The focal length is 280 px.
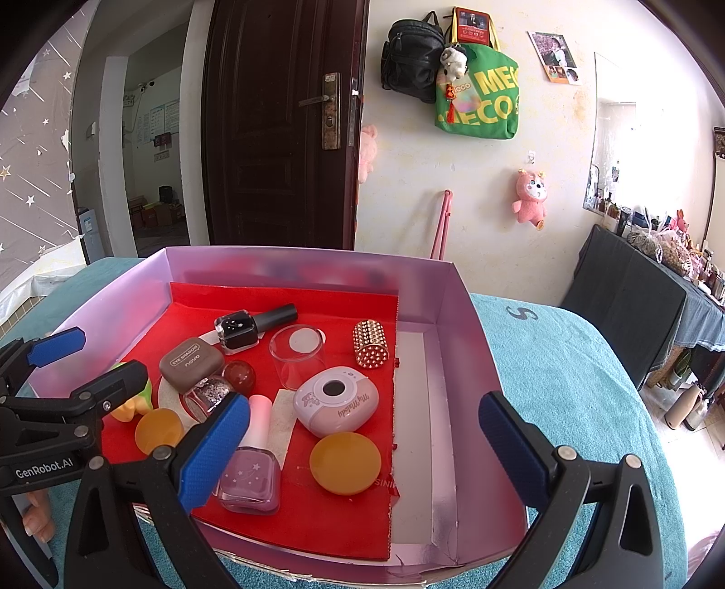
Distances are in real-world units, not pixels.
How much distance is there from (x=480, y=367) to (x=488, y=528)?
88mm

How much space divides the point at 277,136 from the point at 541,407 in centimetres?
102.1

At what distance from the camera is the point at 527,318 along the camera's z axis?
288 millimetres

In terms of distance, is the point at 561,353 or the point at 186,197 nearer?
the point at 561,353

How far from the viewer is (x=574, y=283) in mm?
1101

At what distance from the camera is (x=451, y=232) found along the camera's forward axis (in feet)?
3.686

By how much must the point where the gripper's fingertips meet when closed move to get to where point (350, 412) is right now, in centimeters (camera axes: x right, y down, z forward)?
(-0.9, 2.0, 2.3)

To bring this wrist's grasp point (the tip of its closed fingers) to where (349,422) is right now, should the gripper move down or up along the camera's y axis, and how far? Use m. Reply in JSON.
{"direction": "down", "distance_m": 0.025}

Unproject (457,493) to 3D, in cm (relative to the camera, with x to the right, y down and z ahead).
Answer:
(5.4, 10.3, 12.9)

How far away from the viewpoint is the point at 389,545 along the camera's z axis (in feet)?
0.341

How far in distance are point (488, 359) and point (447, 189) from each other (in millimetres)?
1082

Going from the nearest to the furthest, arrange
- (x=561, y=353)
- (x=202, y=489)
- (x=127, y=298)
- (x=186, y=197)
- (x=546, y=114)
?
(x=202, y=489)
(x=127, y=298)
(x=561, y=353)
(x=546, y=114)
(x=186, y=197)

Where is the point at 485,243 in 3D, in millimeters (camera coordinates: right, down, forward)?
(542, -315, 1120)

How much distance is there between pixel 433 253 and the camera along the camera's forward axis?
3.676 feet

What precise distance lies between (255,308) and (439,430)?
0.202 m

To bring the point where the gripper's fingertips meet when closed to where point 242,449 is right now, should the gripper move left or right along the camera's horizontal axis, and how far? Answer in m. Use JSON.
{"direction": "left", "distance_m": 0.067}

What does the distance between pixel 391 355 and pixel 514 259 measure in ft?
3.854

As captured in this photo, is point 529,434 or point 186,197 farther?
point 186,197

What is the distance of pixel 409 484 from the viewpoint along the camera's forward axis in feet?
0.451

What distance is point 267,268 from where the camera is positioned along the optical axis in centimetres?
25.1

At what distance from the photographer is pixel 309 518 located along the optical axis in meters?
0.115

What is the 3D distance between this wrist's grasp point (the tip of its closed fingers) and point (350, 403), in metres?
0.031

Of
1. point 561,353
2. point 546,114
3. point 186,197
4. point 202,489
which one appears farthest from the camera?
point 186,197

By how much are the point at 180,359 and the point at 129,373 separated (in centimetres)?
8.0

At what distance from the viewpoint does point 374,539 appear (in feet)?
0.349

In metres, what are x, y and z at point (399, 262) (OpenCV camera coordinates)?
(0.032, -0.045, 0.238)

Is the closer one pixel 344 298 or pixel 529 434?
pixel 529 434
